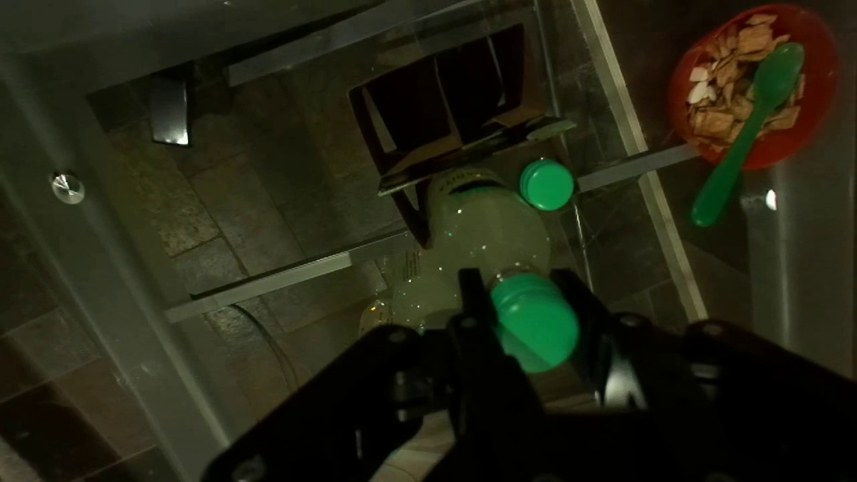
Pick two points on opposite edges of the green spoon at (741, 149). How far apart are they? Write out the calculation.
Physical size: about 15.5 cm
Opposite edges: (705, 226), (792, 43)
Apparent size = sqrt((792 - 705)^2 + (226 - 43)^2) = 203 px
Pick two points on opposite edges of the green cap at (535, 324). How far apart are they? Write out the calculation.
Physical size: about 2.8 cm
Opposite edges: (512, 277), (556, 365)
Apparent size = sqrt((556 - 512)^2 + (365 - 277)^2) = 98 px
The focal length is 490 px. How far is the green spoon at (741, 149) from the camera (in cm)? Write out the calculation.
Depth = focal length * physical size / apparent size = 490 * 15.5 / 203 = 37.4 cm
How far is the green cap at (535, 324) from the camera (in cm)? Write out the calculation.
Depth = focal length * physical size / apparent size = 490 * 2.8 / 98 = 14.0 cm
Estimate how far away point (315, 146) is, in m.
1.169
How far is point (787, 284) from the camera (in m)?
0.502
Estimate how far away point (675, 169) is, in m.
0.458
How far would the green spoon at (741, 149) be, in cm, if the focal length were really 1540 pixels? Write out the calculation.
Depth = focal length * physical size / apparent size = 1540 * 15.5 / 203 = 117.6 cm
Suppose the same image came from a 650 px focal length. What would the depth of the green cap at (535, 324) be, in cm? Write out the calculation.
Depth = focal length * physical size / apparent size = 650 * 2.8 / 98 = 18.6 cm
